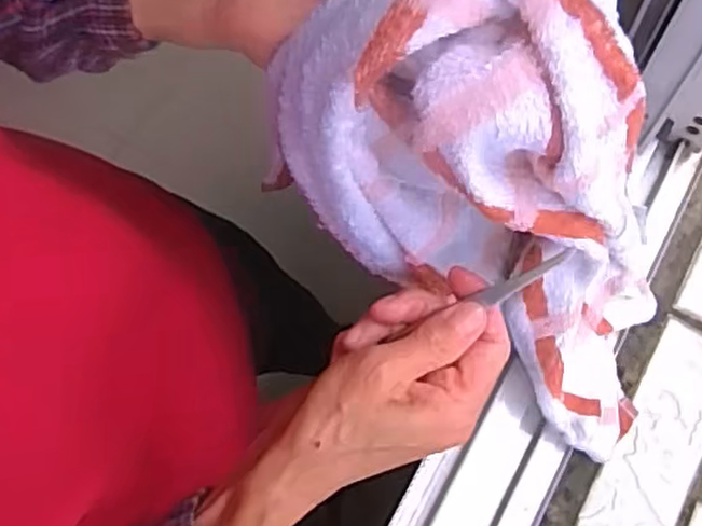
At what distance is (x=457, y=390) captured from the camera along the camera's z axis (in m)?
0.327

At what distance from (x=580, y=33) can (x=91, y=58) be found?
0.233 meters

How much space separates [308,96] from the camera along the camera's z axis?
0.879 feet

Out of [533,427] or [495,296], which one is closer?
[495,296]

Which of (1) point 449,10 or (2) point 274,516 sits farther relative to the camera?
(2) point 274,516

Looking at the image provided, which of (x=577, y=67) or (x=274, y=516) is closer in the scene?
(x=577, y=67)

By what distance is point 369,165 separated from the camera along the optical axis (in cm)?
28.8

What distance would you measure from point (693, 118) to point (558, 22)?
274 millimetres

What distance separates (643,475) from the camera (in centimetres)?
46.5

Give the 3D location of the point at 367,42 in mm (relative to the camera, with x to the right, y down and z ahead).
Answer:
(5, -70, 241)

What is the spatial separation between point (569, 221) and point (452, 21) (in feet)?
0.350

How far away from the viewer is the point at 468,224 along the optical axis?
14.17 inches

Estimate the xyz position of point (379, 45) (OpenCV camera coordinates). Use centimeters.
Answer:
(0.9, -6.9, 23.9)

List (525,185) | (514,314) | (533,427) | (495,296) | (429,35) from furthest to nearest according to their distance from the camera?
(533,427), (514,314), (495,296), (525,185), (429,35)

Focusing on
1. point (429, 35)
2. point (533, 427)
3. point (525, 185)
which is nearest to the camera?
point (429, 35)

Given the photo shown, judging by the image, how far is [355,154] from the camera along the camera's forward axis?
0.925 feet

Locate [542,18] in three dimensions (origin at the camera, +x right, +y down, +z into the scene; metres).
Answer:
(0.063, -0.080, 0.243)

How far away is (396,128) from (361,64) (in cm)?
5.7

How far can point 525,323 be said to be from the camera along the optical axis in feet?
1.282

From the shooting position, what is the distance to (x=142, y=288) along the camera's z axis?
14.98 inches

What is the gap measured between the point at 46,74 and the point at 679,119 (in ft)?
1.214

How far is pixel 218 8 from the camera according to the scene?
1.027ft

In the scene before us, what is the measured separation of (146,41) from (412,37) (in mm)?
154
